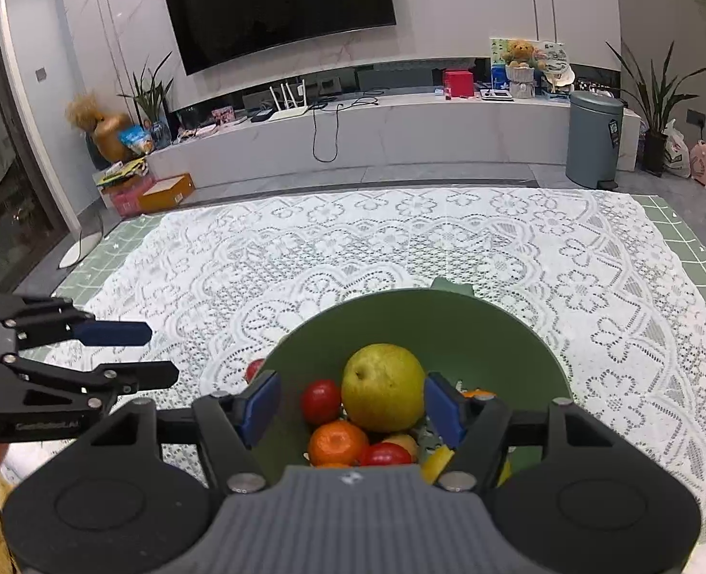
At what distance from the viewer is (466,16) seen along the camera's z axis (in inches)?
52.11

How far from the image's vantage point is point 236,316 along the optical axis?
397 mm

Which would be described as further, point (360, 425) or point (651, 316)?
point (651, 316)

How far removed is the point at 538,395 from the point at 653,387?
0.152 m

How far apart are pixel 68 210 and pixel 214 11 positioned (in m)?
1.804

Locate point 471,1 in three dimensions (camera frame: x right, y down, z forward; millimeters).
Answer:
(571, -1383, 1262)

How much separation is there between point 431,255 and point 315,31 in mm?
1631

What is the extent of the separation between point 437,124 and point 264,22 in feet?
3.425

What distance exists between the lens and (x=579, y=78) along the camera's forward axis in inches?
53.32

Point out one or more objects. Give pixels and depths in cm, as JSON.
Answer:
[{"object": "green bowl", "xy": [407, 316], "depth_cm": 26.5}, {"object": "orange", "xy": [338, 443], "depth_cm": 22.1}, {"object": "red fruit", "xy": [321, 401], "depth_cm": 24.3}, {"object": "pear", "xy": [383, 386], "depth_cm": 22.0}]

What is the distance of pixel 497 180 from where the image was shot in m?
1.433

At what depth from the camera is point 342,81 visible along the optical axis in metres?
1.727

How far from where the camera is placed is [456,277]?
38.4cm

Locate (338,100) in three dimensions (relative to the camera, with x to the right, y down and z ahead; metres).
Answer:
(-0.076, -0.970, 1.700)

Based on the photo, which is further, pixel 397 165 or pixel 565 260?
pixel 397 165

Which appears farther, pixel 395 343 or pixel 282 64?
pixel 282 64

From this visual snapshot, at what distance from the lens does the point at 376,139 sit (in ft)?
5.317

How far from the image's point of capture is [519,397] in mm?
217
